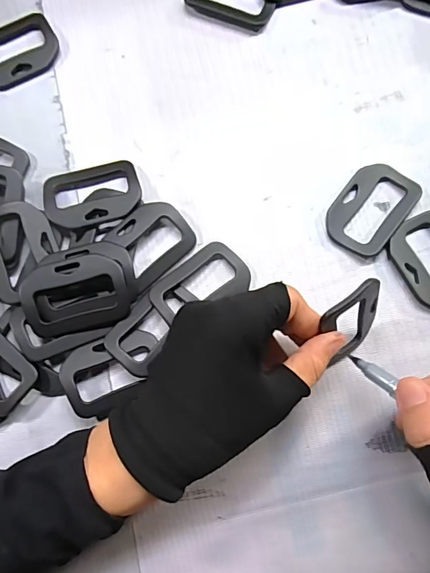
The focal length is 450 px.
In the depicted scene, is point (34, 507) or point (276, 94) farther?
point (276, 94)

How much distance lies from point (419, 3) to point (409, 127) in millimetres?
88

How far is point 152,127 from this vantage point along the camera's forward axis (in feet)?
1.027

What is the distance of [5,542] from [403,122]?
1.093ft

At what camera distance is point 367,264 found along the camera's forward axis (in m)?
0.283

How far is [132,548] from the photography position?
0.806ft

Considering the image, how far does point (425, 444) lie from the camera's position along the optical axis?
0.649 feet

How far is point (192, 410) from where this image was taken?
0.633 feet

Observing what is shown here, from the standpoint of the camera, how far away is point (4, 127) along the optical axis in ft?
1.025

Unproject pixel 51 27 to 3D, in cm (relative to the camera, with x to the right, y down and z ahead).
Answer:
(-11.2, -17.7, 33.0)

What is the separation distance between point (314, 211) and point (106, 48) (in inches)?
7.20

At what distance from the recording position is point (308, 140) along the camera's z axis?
0.307 metres

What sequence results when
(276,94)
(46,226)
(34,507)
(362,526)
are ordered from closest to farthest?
1. (34,507)
2. (362,526)
3. (46,226)
4. (276,94)

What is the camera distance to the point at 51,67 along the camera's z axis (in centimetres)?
32.4

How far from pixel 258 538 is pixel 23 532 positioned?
129mm

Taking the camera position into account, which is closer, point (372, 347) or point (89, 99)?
point (372, 347)

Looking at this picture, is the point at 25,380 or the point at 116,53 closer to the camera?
the point at 25,380

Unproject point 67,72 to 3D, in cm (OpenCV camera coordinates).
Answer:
(-10.1, -14.5, 32.3)

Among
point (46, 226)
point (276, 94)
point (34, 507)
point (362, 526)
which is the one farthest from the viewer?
point (276, 94)

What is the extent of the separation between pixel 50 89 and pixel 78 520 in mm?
274

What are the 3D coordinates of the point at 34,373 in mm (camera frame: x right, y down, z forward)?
(-107, 52, 261)

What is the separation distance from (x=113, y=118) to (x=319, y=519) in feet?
0.943

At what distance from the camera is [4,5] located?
33.6 cm
